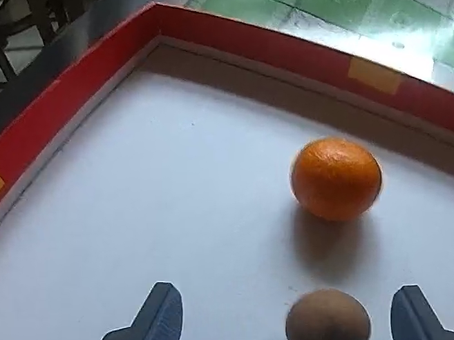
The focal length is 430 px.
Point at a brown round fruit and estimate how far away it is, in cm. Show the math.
Position in the image: (326, 322)
Opposite edges: (285, 324), (370, 324)
Apparent size = 370 - 285 = 85 px
Real size ~ 2.6 cm
Distance = focal length * real size / apparent size = 430 * 2.6 / 85 = 13.2 cm
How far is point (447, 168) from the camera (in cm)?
19.0
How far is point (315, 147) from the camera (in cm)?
15.4
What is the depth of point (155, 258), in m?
0.156
